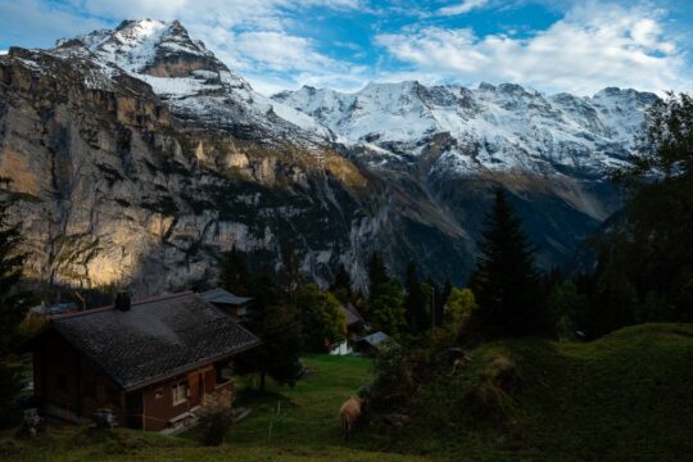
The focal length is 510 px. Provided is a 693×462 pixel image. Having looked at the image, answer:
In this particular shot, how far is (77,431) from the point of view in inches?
795

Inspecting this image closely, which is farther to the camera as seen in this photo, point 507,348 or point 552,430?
point 507,348

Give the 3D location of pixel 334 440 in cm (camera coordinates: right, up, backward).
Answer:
(-52, -893, -2186)

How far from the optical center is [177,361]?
28993mm

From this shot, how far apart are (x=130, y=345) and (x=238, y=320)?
11.8m

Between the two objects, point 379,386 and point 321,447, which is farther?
point 379,386

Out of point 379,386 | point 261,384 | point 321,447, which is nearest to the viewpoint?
point 321,447

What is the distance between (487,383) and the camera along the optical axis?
20.9 m

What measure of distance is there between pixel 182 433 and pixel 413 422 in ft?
47.8

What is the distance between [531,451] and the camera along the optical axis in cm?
1754

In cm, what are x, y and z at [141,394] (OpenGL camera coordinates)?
(-1085, -868, -2720)

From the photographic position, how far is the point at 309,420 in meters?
28.7

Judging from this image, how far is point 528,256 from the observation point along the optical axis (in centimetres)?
3119

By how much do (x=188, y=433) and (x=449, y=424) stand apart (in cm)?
1587

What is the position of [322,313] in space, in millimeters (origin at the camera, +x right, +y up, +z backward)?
(-3311, -11521, -71452)

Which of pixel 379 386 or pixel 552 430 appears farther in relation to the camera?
pixel 379 386

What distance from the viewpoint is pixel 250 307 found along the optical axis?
3854cm

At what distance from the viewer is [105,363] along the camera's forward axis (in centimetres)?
2592

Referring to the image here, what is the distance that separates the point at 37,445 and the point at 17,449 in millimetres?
625

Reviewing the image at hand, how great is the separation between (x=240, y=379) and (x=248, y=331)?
9076 millimetres

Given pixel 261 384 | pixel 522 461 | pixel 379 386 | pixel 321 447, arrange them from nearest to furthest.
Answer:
pixel 522 461, pixel 321 447, pixel 379 386, pixel 261 384

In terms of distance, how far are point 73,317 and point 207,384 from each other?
879cm

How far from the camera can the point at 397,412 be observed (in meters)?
22.1
